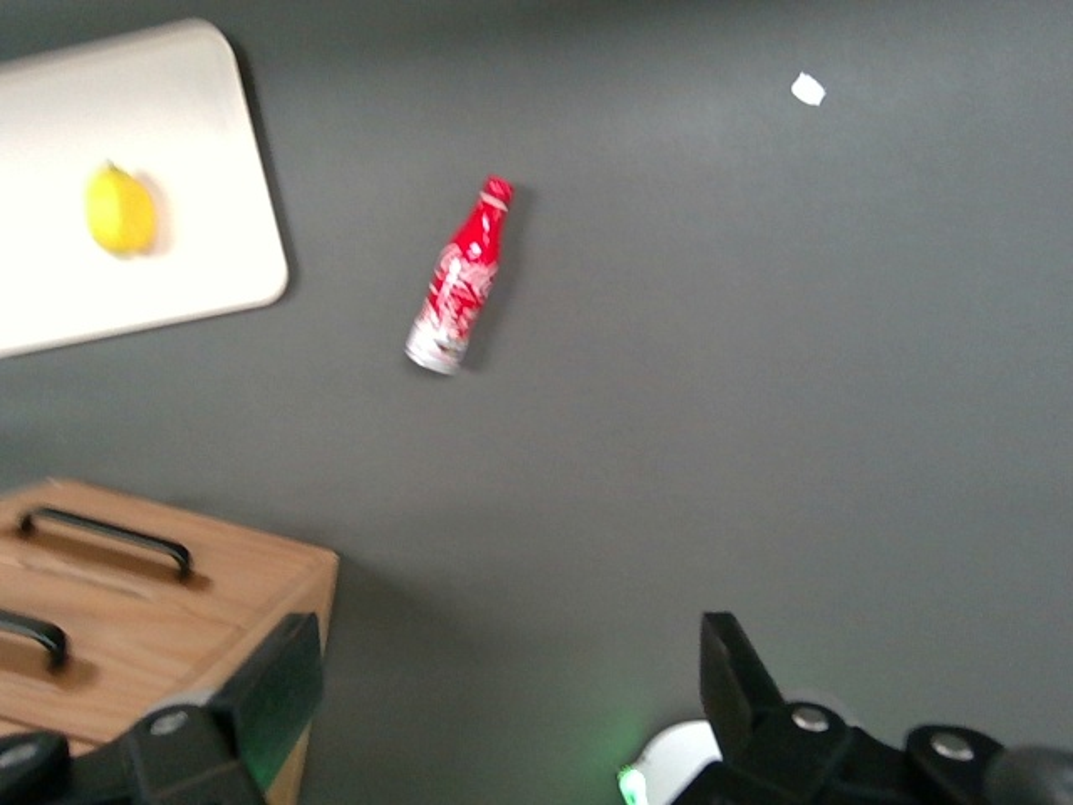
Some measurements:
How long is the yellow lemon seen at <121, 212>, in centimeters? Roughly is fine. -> 9 centimeters end to end.
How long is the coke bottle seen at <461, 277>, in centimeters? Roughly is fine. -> 19 centimeters end to end.
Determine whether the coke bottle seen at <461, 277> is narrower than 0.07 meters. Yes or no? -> yes
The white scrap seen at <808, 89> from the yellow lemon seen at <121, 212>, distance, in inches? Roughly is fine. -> Around 26 inches.
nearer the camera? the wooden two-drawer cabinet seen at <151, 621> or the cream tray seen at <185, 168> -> The wooden two-drawer cabinet sits closer.
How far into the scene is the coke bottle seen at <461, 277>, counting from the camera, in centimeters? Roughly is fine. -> Depth: 60 centimeters.
